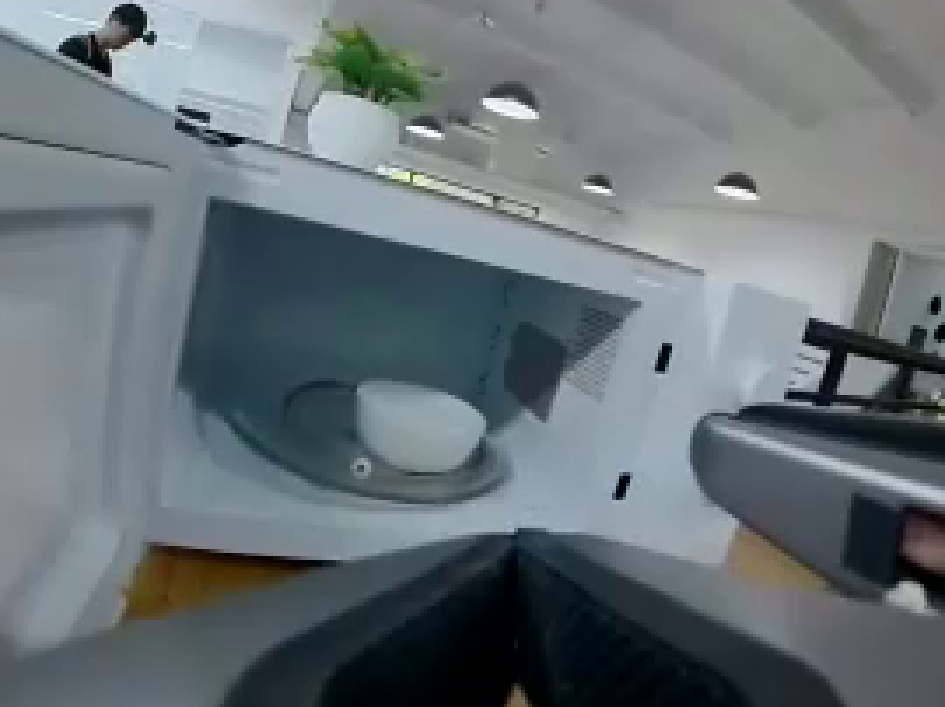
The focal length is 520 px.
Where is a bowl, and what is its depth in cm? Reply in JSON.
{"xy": [421, 428], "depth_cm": 35.6}
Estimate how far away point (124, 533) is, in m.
0.22
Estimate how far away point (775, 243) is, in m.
6.08
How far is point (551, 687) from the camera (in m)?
0.09
